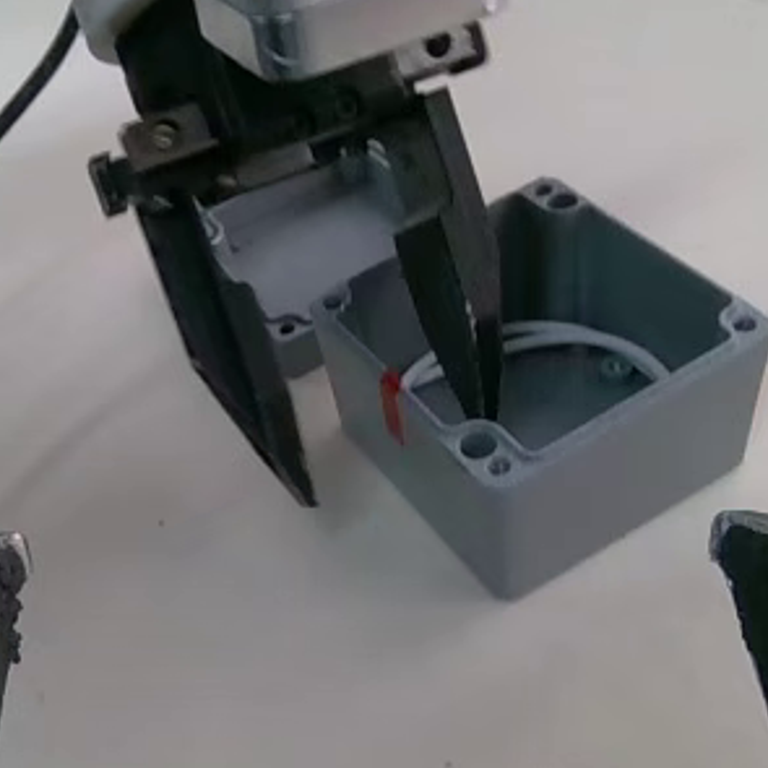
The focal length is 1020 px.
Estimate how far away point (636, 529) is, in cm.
22.9
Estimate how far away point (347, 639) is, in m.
0.228
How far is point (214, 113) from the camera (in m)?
0.199
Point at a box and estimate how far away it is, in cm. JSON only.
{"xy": [558, 378], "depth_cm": 25.5}
